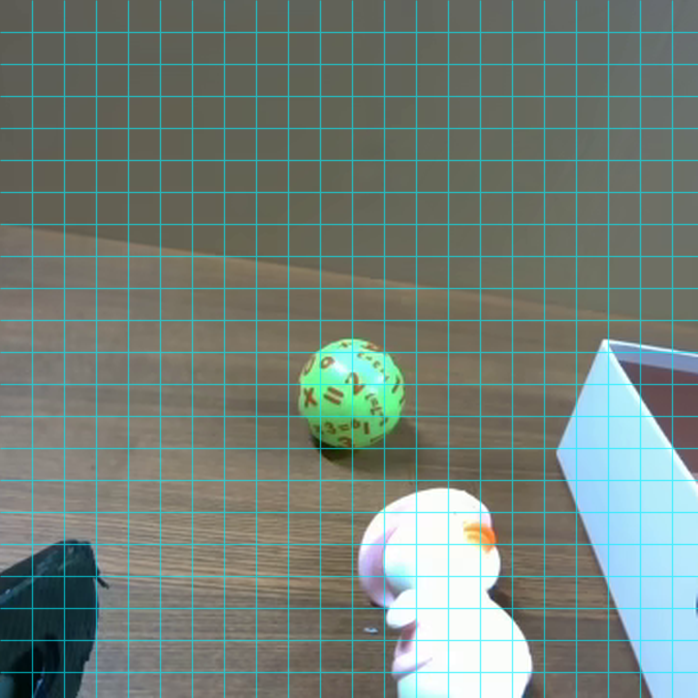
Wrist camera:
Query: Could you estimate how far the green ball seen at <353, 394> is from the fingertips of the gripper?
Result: The green ball seen at <353, 394> is 25.9 centimeters away.
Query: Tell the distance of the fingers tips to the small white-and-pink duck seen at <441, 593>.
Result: The fingertips are 17.3 centimeters from the small white-and-pink duck seen at <441, 593>.
